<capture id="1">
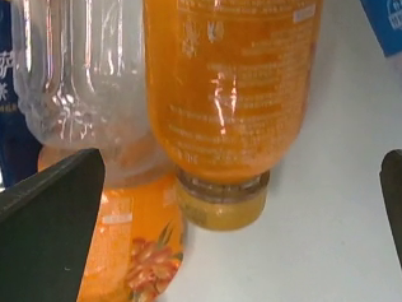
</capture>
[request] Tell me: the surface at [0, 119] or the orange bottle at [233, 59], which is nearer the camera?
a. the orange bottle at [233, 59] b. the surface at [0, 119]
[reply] a.
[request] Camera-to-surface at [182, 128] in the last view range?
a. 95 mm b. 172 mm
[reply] b.
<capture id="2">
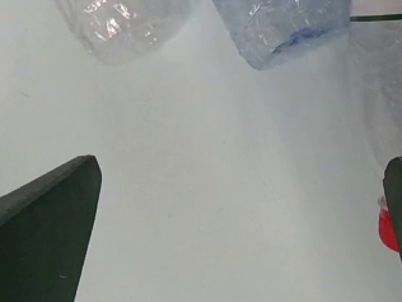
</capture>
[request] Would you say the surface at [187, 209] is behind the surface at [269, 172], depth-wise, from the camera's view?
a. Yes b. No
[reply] a.
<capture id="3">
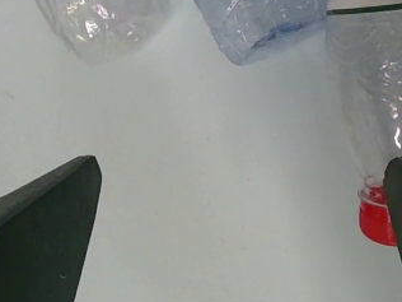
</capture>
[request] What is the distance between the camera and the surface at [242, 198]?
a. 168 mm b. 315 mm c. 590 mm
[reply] b.
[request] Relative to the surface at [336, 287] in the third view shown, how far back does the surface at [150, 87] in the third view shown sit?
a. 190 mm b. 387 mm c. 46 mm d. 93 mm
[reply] c.
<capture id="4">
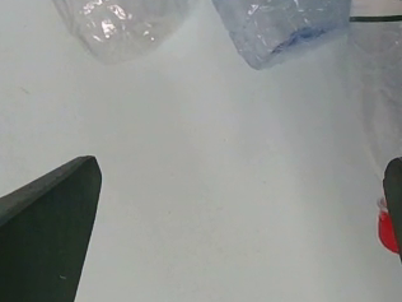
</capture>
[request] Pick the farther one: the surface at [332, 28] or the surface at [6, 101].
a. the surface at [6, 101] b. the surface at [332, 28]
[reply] a.
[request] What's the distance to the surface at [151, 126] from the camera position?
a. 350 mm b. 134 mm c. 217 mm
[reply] a.
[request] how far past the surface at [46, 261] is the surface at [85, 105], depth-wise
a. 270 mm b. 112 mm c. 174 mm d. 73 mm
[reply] a.
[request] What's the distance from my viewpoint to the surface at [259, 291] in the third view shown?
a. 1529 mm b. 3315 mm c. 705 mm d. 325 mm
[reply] d.
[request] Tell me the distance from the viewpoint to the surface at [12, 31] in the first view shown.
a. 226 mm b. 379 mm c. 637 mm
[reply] a.
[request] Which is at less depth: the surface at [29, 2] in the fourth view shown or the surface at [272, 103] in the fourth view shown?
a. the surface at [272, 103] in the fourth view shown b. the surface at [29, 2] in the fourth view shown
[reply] a.
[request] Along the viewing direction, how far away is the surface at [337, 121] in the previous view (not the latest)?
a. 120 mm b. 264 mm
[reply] b.
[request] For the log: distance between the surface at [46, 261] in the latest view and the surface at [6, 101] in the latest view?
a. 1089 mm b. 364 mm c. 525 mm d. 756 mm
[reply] b.
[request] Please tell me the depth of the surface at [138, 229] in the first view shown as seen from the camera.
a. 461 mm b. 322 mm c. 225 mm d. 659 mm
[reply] c.
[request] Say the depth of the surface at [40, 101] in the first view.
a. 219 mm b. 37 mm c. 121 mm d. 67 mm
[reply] a.
